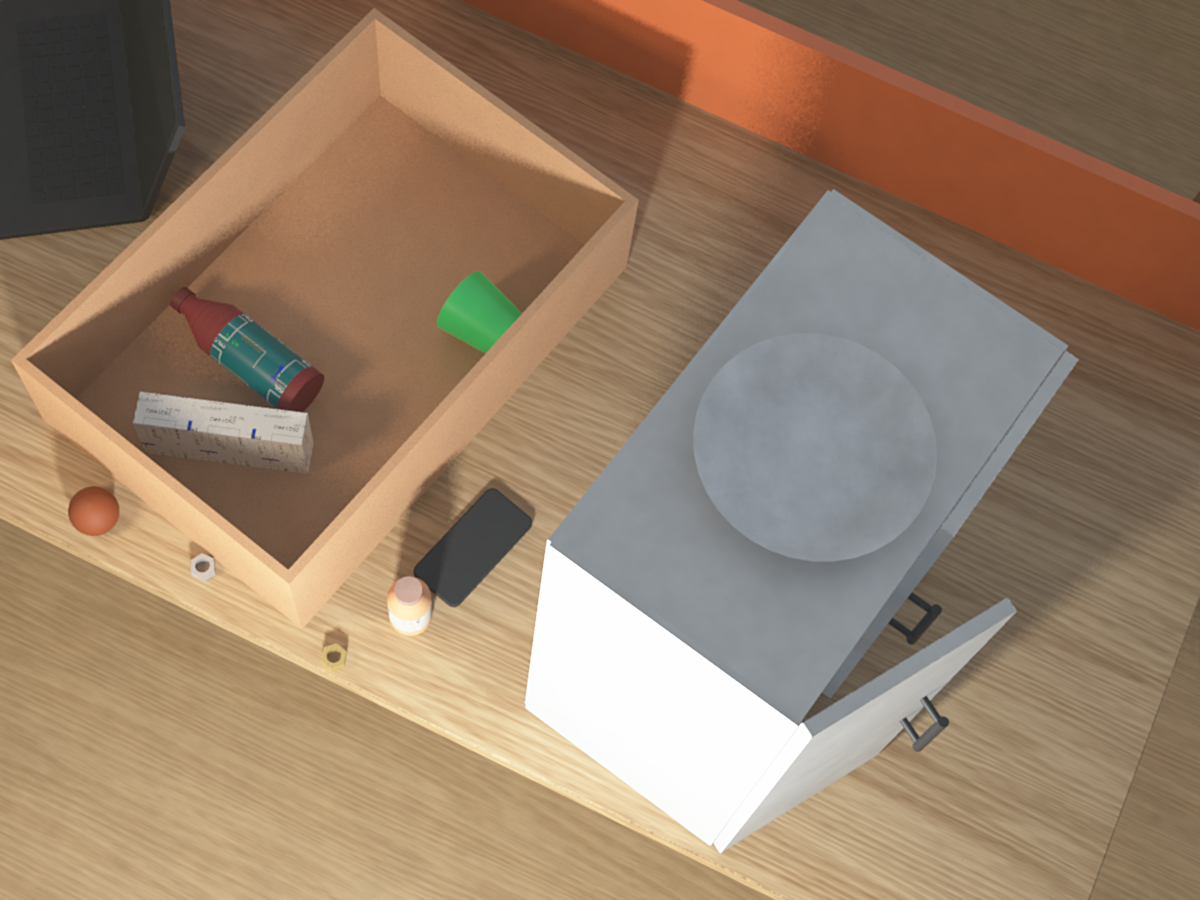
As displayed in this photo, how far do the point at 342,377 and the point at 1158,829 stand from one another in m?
1.393

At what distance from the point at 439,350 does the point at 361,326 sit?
99 mm

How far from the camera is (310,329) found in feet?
7.339

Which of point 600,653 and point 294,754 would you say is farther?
point 294,754

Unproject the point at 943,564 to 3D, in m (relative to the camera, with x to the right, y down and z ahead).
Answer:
(0.404, 0.135, 2.186)

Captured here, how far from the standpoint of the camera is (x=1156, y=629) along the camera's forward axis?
217.5cm

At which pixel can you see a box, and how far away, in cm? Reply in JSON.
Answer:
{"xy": [224, 432], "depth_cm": 208.2}

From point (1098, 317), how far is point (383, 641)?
3.192 feet

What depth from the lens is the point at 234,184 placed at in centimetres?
217.4

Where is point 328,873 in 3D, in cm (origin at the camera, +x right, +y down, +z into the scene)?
(-38.3, 59.7, 261.9)

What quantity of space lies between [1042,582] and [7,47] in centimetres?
143.8

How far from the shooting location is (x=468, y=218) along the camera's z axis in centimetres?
230.7

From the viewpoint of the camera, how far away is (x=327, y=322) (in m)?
2.242

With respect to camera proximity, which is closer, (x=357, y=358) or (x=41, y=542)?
(x=357, y=358)

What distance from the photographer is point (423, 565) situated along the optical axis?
83.96 inches

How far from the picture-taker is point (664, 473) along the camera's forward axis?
1.588m

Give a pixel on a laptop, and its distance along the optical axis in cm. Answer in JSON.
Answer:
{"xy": [85, 112], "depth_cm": 231.4}

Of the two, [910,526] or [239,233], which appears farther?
[239,233]

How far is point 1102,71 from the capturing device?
126.26 inches
